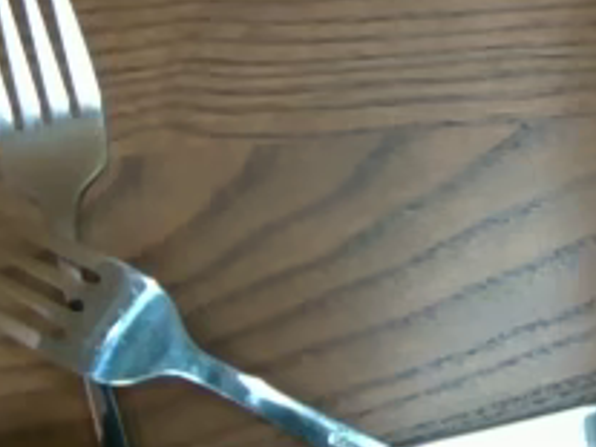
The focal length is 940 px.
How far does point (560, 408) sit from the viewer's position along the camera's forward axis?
0.708ft

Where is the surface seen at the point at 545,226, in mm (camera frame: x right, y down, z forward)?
(61, 1, 223)

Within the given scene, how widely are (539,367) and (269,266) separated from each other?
0.07 meters

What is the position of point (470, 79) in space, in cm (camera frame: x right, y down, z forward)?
(4.3, -3.6, 23.0)

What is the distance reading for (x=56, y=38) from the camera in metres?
0.24

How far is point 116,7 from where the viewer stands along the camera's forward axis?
0.24 m

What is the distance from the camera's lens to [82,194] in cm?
23.1

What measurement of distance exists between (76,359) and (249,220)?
4.9 centimetres

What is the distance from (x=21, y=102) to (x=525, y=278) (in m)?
0.12

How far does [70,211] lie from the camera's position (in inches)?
9.07

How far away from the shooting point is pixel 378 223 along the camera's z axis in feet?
0.74

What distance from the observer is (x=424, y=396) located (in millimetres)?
218

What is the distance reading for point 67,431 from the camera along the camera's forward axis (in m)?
0.22

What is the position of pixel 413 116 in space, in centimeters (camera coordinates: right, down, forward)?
(2.9, -2.6, 23.0)

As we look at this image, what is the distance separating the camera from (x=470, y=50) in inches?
9.11

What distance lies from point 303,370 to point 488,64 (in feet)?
0.29

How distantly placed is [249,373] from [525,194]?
0.257 ft

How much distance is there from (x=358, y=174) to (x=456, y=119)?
0.03 metres
